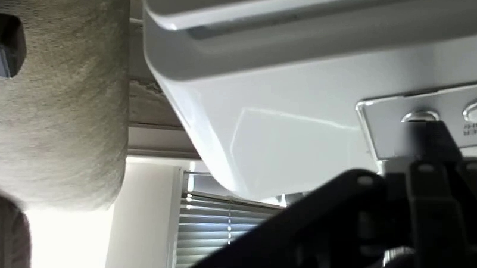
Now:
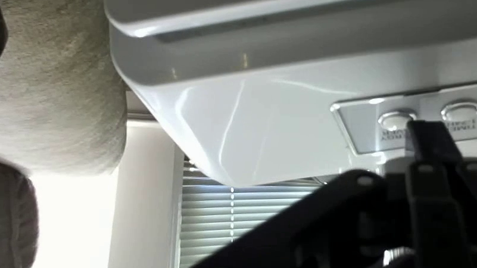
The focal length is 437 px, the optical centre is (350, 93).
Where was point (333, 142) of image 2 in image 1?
[350, 146]
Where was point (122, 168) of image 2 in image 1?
[118, 205]
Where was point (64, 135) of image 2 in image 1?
[65, 165]
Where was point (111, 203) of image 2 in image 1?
[104, 242]
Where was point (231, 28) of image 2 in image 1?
[262, 25]
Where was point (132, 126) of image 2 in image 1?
[131, 162]
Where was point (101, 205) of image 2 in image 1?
[95, 243]
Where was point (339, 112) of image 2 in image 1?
[363, 112]
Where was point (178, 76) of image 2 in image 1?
[209, 71]
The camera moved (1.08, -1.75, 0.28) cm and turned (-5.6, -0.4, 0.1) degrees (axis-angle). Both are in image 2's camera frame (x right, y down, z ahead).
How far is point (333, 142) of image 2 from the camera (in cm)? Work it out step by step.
Match in image 1: (350, 146)
Lens distortion: small
Without the rotation = (350, 146) rotated by (5.6, 0.4, -0.1) degrees = (353, 103)
Shift in y = 103 - 142 = -39 px
Pixels from centre = 103 - 93 = 10 px
Depth = (focal length * move down - pixels from centre * move ahead) / shift = (437 * (-1.75) - 10 * 0.28) / (-39) = (-764.75 - 2.8) / (-39) = -767.55 / (-39) = 19.7 cm
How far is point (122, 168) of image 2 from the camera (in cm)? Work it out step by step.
Match in image 1: (118, 205)
Lens distortion: small
Without the rotation = (118, 205) rotated by (5.6, 0.4, -0.1) degrees = (127, 161)
Shift in y = 161 - 168 = -7 px, too small to triangulate
Estimated depth ≈ 106.7 cm
